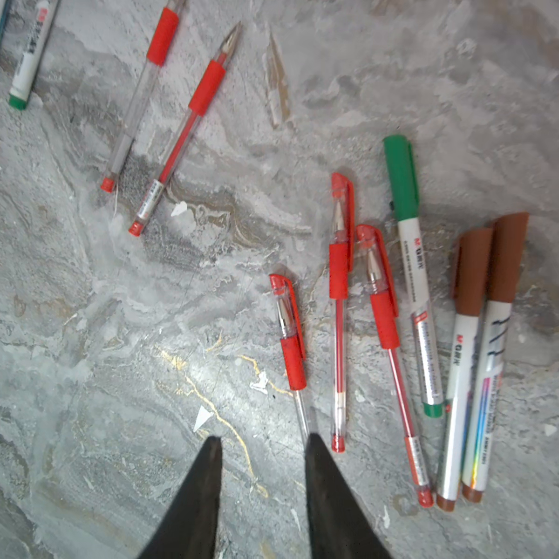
I need to move sideways to line up with the white marker at column 24, row 76, and the move is 16.6cm left.
Along its own axes, the gripper should go toward the green cap at column 400, row 154 by 7.4cm right and 6.7cm up.
In the gripper's forward direction, the gap from the tips to the green cap at column 400, row 154 measures 10.9cm.
